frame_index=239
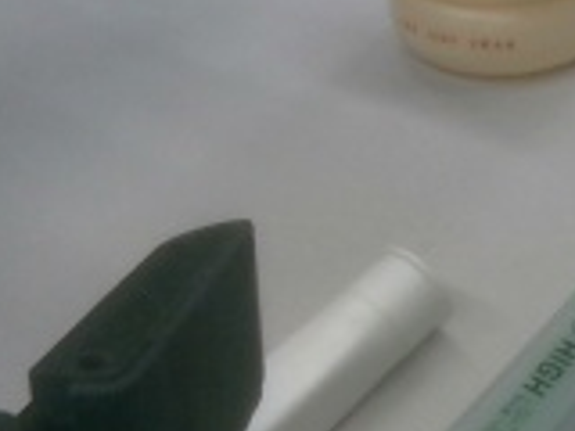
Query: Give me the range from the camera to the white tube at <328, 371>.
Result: About 7.6in from the camera.
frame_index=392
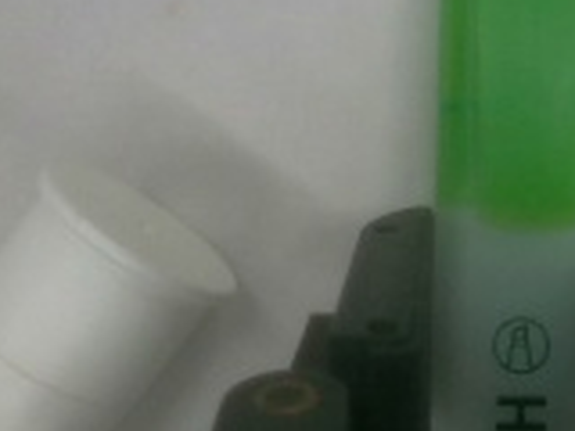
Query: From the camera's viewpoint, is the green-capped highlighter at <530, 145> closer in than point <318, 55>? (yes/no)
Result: Yes.
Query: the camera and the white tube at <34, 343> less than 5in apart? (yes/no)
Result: Yes.
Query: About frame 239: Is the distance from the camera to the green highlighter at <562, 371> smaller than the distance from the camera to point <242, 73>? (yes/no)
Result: Yes.
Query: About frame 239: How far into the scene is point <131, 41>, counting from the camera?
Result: 16.0in from the camera.
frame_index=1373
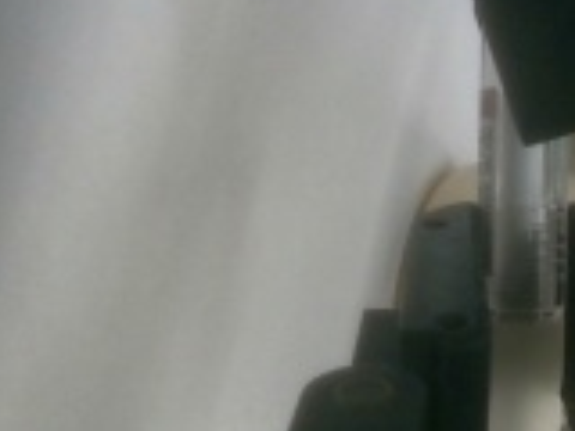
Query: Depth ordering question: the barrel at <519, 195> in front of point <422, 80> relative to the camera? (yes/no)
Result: Yes.
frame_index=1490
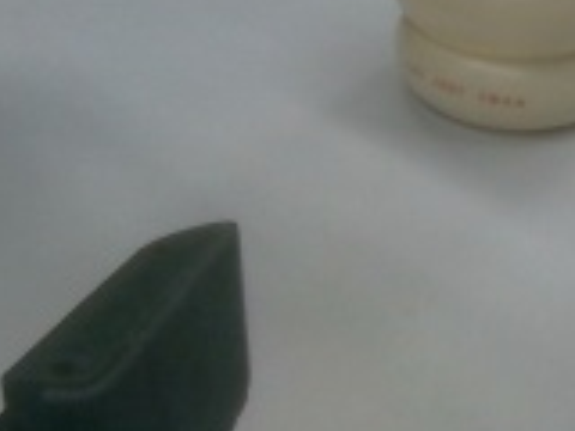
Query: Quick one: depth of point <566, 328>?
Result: It's roughly 8.8in from the lens.
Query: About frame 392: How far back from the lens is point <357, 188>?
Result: I'd say 4.4in.
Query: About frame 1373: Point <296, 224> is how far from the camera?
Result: Maybe 8.2in.
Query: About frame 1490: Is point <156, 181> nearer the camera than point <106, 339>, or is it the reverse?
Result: It's point <106, 339>.
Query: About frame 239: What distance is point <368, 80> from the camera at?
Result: Around 13.1in.
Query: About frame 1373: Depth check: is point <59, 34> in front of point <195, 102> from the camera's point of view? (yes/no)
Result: Yes.
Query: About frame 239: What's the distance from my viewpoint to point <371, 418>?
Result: 8.0in from the camera.
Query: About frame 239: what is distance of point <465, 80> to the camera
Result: 12.4in from the camera.
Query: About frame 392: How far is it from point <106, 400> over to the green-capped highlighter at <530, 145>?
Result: It comes to 2.3in.
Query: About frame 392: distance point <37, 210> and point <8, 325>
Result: The distance is about 0.5in.
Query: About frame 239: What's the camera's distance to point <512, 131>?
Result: 11.1in from the camera.
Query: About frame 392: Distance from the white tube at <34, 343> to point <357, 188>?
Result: It's about 1.8in.
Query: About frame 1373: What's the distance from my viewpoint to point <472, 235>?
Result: Its depth is about 3.4in.
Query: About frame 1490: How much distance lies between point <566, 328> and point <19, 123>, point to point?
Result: It comes to 9.4in.
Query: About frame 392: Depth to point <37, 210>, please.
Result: Somewhere near 3.9in.
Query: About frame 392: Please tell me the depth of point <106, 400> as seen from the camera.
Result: Roughly 3.9in.
